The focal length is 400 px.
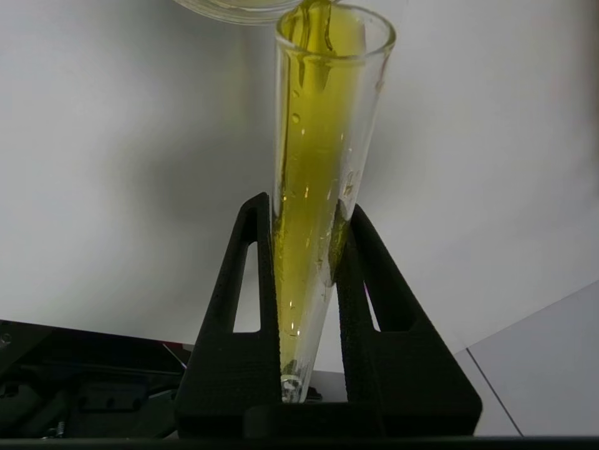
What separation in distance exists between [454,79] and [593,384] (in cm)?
63.6

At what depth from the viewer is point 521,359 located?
0.70m

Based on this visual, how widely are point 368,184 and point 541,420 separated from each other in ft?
2.02

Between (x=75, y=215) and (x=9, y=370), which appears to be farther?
(x=9, y=370)

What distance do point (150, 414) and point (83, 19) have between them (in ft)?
1.44

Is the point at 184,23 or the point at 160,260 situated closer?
the point at 184,23

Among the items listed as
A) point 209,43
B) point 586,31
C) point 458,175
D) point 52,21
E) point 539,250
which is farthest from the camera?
point 539,250

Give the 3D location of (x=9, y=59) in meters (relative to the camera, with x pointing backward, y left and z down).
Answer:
(-0.131, 0.101, -0.058)

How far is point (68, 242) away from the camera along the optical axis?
20.3 cm

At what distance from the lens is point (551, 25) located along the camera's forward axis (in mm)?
212

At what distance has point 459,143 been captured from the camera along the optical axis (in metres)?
0.26

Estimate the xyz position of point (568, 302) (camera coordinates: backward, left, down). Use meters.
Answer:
(-0.681, -0.431, 0.125)

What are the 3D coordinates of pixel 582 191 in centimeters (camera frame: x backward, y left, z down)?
(-38.0, -25.3, -3.0)

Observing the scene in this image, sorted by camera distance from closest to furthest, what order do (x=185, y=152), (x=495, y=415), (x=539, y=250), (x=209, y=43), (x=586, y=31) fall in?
(x=209, y=43)
(x=185, y=152)
(x=586, y=31)
(x=539, y=250)
(x=495, y=415)

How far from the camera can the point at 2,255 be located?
19.3 cm

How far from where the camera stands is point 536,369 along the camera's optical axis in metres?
0.68

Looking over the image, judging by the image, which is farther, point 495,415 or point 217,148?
point 495,415

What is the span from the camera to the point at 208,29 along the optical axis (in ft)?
0.49

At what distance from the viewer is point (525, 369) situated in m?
0.69

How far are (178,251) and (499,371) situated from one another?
66.5 centimetres

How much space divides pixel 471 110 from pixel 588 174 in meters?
0.19

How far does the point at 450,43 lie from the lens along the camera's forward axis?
0.649 ft

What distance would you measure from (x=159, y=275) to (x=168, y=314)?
5.2 cm
